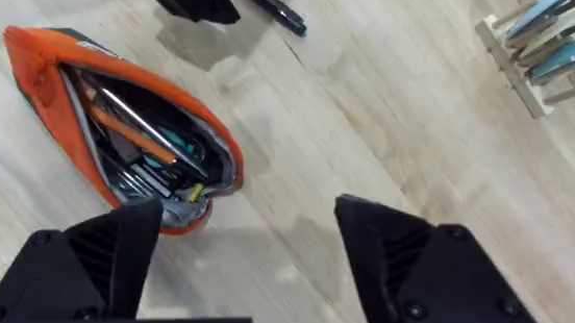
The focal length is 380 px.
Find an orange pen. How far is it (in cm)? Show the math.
Position in the image: (132, 132)
Edges: (88, 107), (174, 162)
Size in pixels = √((174 − 88)² + (162 − 107)²) = 102 px
Physical size ≈ 8.8 cm
Distance from the camera = focal length × physical size / size in pixels = 380 × 8.8 / 102 = 32.8 cm
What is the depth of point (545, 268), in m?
0.420
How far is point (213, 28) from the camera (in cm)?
39.4
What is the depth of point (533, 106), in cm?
42.4
